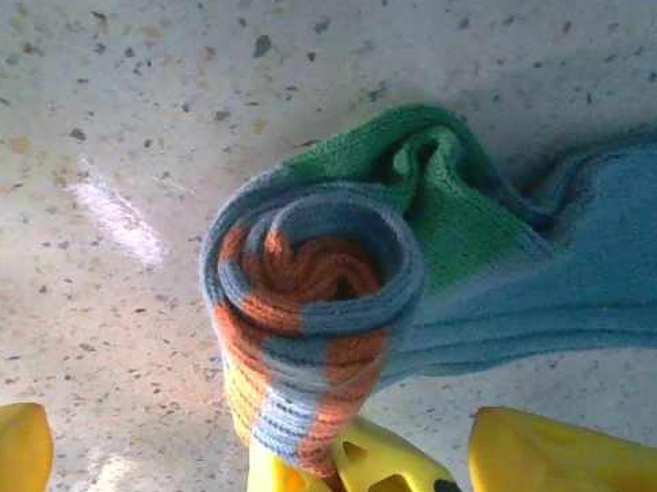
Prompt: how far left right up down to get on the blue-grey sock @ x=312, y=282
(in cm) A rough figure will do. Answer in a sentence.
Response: The alignment correction needed for the blue-grey sock @ x=312, y=282 in the gripper's own frame is 1 cm right and 2 cm up.

